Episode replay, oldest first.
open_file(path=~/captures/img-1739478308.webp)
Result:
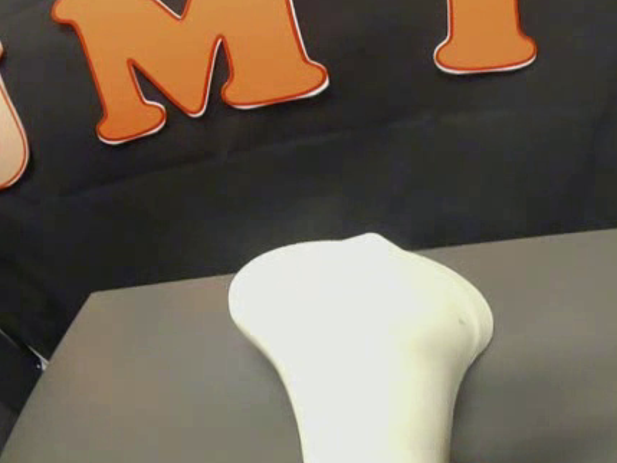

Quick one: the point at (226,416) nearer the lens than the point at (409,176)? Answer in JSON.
{"answer": true}
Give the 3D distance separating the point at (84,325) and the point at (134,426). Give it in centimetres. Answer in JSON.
{"answer_cm": 13.5}
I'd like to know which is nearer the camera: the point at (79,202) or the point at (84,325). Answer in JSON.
{"answer": "point at (84,325)"}
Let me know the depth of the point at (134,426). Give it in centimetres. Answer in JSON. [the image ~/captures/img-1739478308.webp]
{"answer_cm": 21.6}
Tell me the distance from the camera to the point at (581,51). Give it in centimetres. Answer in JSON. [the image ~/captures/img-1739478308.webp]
{"answer_cm": 68.5}
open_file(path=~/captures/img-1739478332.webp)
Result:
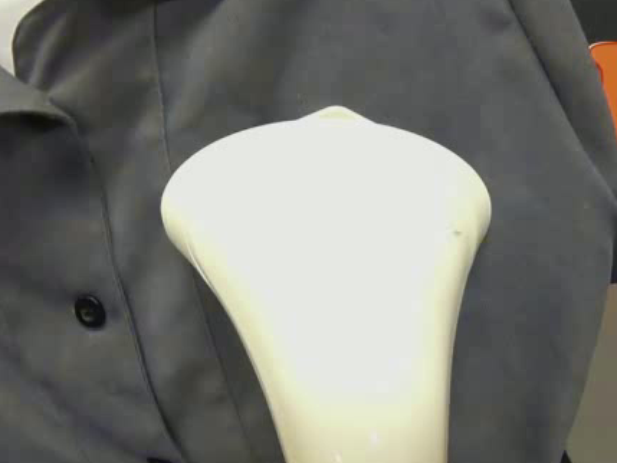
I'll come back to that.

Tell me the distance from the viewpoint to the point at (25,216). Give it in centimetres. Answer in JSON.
{"answer_cm": 18.4}
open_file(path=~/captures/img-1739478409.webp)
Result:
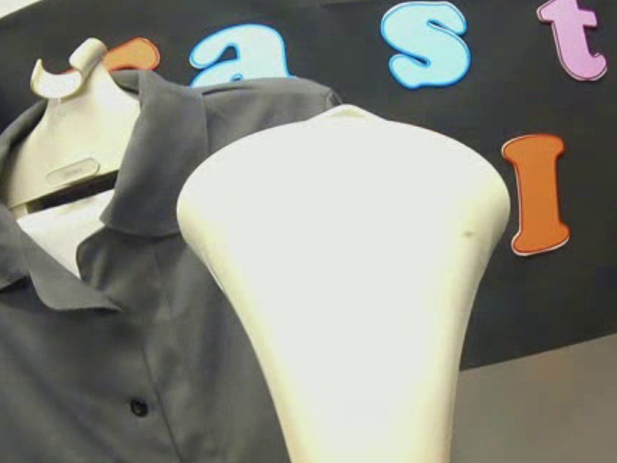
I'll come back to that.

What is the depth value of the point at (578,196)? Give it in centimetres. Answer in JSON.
{"answer_cm": 115.9}
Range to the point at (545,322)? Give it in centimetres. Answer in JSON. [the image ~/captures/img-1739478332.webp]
{"answer_cm": 18.7}
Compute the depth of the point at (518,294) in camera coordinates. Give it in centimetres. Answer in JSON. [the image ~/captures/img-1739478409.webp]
{"answer_cm": 116.4}
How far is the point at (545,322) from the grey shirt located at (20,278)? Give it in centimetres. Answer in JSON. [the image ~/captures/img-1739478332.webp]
{"answer_cm": 24.1}
